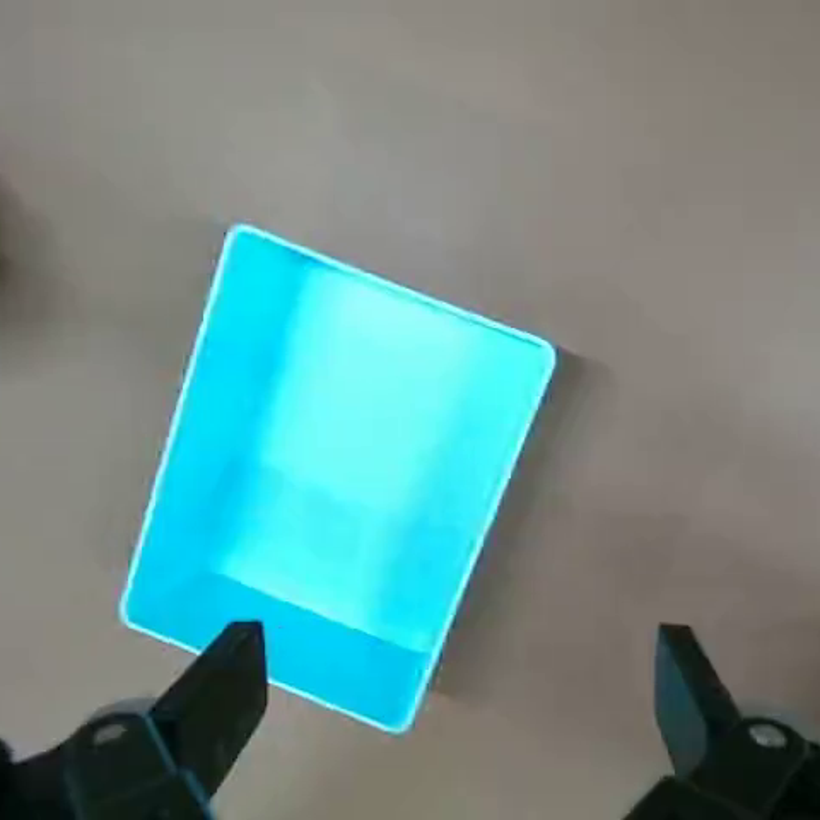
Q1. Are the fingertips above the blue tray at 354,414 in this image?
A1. No.

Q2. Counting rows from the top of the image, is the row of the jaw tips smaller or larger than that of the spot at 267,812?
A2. Smaller.

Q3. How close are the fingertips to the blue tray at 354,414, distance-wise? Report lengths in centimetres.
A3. Approximately 43.1 cm.

